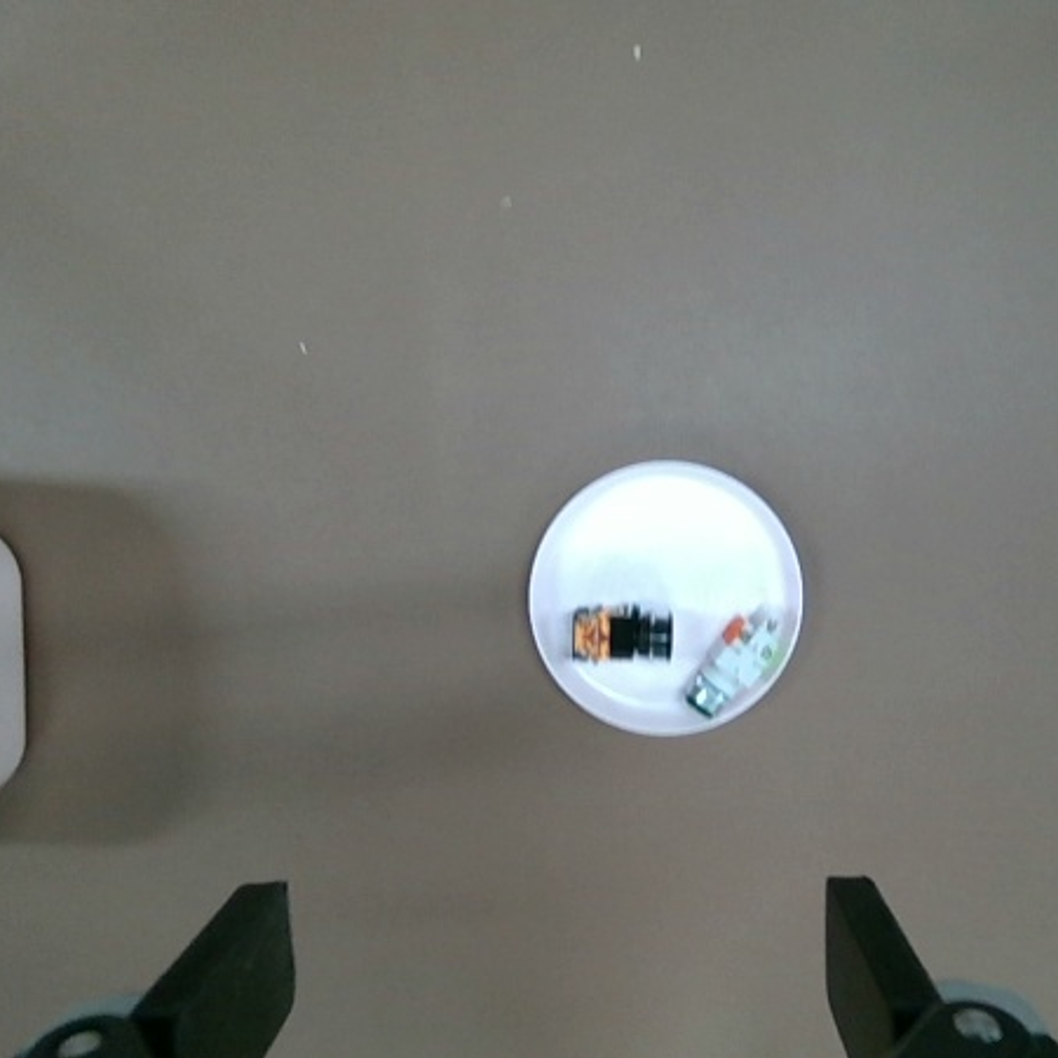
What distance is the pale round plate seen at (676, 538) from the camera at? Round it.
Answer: Somewhere near 25 inches.
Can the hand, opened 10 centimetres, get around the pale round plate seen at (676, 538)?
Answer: No
